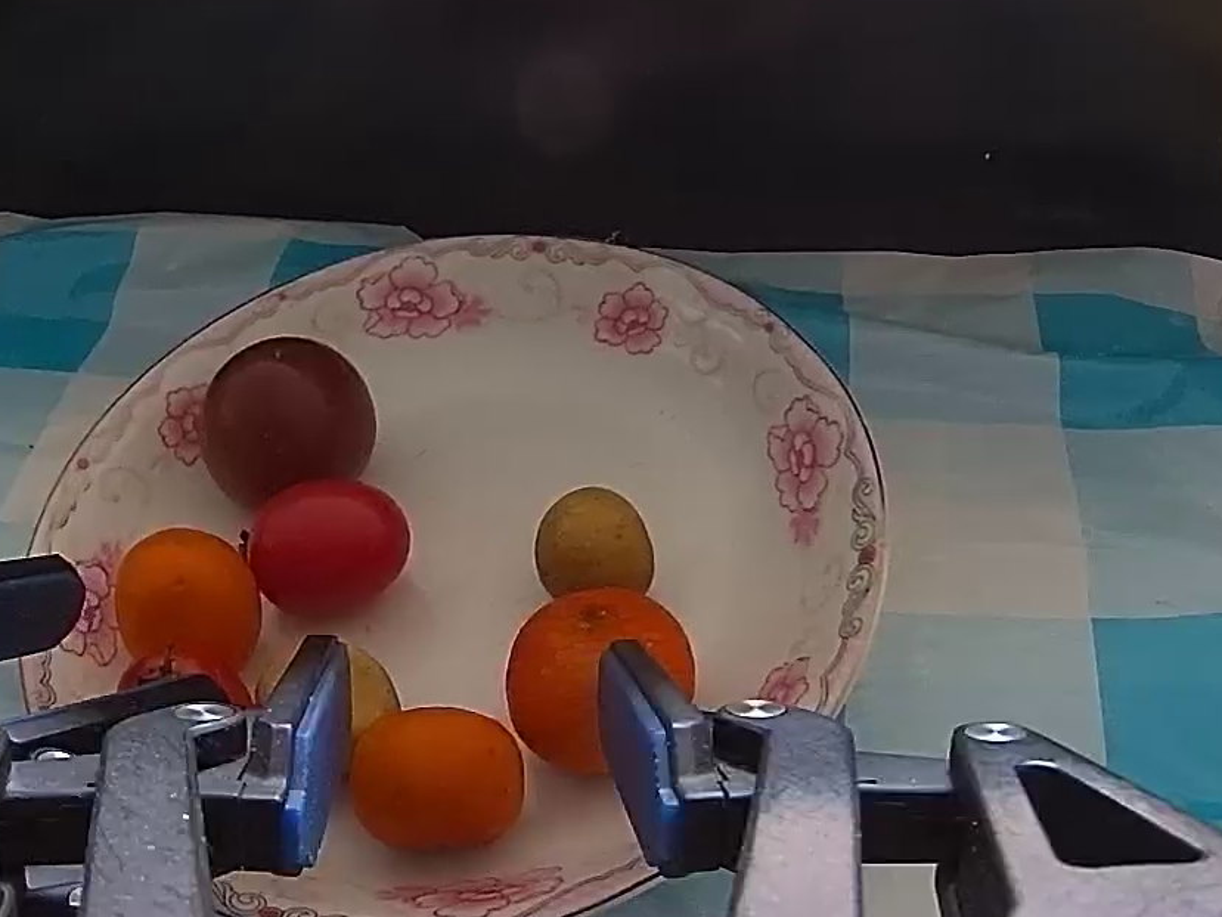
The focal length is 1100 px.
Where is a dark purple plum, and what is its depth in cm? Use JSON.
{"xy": [290, 420], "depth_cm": 24.1}
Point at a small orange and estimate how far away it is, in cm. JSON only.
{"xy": [437, 777], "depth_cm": 17.9}
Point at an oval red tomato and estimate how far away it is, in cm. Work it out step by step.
Position in the image: (329, 544)
Opposite edges: (259, 584), (400, 509)
Apparent span = √((400 − 259)² + (584 − 509)²) = 160 px
Physical span ≈ 3.4 cm
Distance = focal length × physical span ÷ apparent span = 1100 × 3.4 ÷ 160 = 23.4 cm
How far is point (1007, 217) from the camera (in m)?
0.287
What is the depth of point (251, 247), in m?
0.338
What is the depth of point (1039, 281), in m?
0.282
